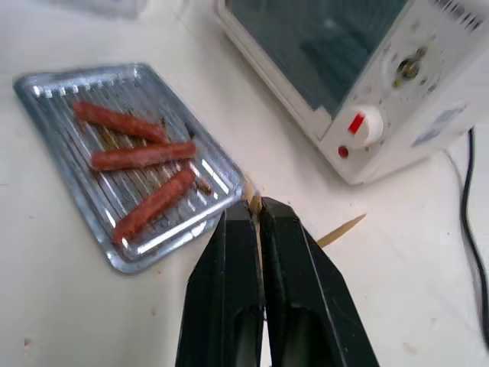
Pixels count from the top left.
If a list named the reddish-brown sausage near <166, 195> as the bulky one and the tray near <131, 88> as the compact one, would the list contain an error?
yes
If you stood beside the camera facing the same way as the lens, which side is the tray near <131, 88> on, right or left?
left
